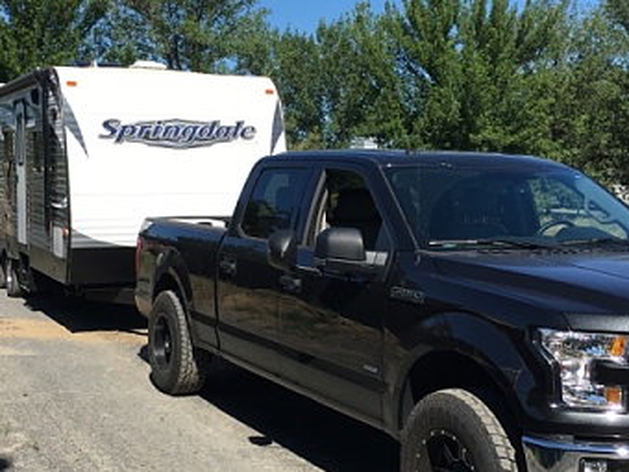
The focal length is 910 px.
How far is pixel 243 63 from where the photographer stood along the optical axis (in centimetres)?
4161

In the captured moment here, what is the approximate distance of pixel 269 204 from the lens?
246 inches

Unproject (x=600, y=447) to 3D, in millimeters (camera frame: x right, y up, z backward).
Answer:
(1139, -840, -3569)

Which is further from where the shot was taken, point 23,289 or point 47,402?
point 23,289

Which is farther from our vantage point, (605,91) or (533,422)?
(605,91)

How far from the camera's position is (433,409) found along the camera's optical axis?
4.18 meters

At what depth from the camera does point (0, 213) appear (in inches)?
518

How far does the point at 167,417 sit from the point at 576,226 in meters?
3.43

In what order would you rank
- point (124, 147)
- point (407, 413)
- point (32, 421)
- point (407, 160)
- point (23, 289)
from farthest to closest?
point (23, 289)
point (124, 147)
point (32, 421)
point (407, 160)
point (407, 413)

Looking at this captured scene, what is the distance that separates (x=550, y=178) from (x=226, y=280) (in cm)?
238

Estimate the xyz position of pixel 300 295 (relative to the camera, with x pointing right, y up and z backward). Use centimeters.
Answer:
(-8, -36, -545)

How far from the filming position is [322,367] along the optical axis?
5.26 m

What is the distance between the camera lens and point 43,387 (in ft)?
25.2

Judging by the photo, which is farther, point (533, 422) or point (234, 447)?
point (234, 447)

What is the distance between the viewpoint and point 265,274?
19.4 ft

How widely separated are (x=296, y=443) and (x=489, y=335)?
8.67 feet

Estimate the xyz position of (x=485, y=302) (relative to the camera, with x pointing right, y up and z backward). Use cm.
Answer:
(76, -30, -401)

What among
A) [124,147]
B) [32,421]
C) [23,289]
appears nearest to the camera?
[32,421]

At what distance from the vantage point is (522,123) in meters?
34.1

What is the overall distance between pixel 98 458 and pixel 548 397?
3234mm

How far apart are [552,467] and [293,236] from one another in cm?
233

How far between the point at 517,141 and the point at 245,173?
25.1m

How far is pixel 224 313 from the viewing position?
651 centimetres
